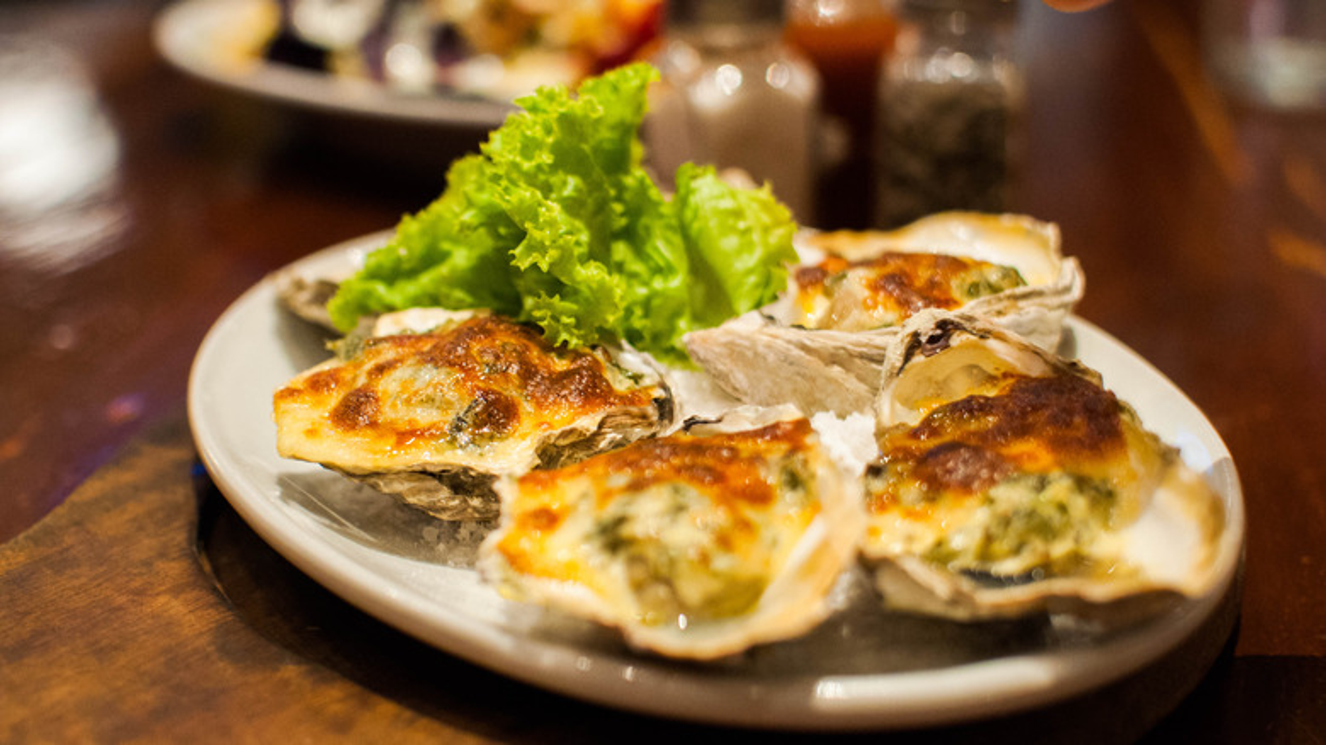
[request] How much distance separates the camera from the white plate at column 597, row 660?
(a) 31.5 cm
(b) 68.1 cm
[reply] a
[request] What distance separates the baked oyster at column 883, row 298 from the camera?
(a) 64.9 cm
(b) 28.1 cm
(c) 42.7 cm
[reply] c
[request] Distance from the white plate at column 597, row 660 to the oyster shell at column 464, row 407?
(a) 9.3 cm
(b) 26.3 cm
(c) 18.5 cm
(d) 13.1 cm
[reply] a
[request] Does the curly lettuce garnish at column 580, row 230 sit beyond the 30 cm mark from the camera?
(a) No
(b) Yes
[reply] b
